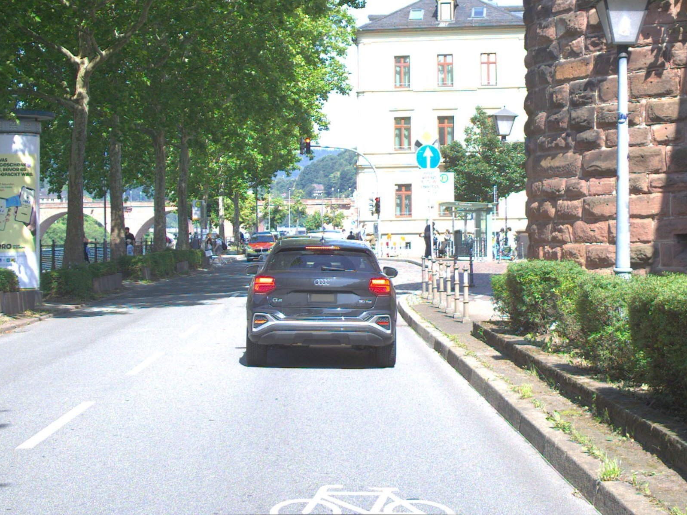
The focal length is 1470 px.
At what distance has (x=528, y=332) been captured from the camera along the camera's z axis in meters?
17.9

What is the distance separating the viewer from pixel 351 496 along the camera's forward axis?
8.88m

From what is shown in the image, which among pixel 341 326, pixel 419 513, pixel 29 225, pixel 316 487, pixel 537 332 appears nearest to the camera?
pixel 419 513

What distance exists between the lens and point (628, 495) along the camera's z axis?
8.06 m

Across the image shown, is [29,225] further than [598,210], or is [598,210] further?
[29,225]

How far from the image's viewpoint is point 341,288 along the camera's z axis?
16.6 meters

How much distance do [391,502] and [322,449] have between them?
7.05 ft

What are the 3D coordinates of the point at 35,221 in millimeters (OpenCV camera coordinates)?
(-6801, -786, 32416)

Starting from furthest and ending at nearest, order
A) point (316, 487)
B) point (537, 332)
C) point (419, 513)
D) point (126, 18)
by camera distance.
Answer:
point (126, 18) > point (537, 332) > point (316, 487) > point (419, 513)

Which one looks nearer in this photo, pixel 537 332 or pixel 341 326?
pixel 341 326

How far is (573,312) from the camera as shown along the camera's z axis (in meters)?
15.0

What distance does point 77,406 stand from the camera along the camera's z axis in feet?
43.5

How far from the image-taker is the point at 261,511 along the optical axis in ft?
27.2

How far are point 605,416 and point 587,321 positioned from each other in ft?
6.30

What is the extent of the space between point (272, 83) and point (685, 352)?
48.4m

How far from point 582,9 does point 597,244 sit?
171 inches

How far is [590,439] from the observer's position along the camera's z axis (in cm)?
1003

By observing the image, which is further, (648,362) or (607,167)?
(607,167)

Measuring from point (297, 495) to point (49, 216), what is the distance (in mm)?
24923

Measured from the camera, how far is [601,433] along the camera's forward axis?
1044cm

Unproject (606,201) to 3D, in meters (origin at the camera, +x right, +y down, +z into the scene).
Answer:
(4.79, -1.02, 26.78)

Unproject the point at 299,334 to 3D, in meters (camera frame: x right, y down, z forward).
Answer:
(-0.49, 0.86, 16.55)

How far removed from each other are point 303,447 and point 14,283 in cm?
1783
